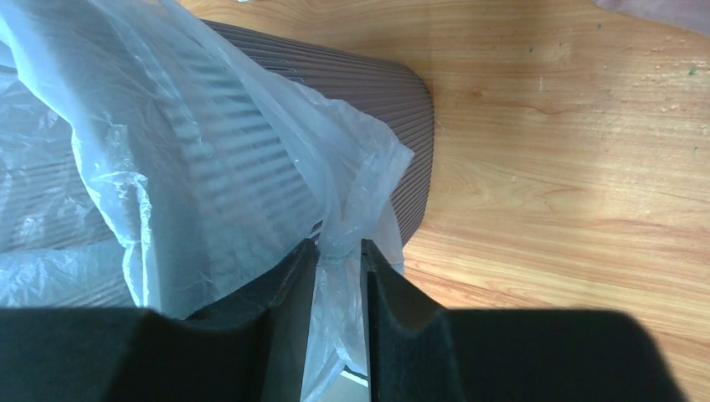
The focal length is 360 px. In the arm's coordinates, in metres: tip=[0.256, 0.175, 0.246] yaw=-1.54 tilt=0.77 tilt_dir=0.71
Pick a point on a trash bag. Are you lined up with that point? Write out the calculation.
Trash bag: at (235, 165)
Going straight down, the gripper lands at: (337, 246)
Error right in the image ~ -0.016 m
Error up in the image ~ 0.039 m
Image right, in the arm's axes = (cos(yaw), sin(yaw)) = (cos(-1.54), sin(-1.54)) = (0.031, -1.000)
Image up, in the arm's axes = (-sin(yaw), cos(yaw)) = (1.000, 0.031)
Move = error right * image right + error up * image up = -0.016 * (0.031, -1.000) + 0.039 * (1.000, 0.031) = (0.039, 0.017) m
New position = tip + move = (0.256, 0.175) + (0.039, 0.017) = (0.295, 0.192) m
Distance to move = sqrt(0.039**2 + 0.017**2) = 0.043 m
Lined up (within 0.02 m)? 0.043 >= 0.02, so no
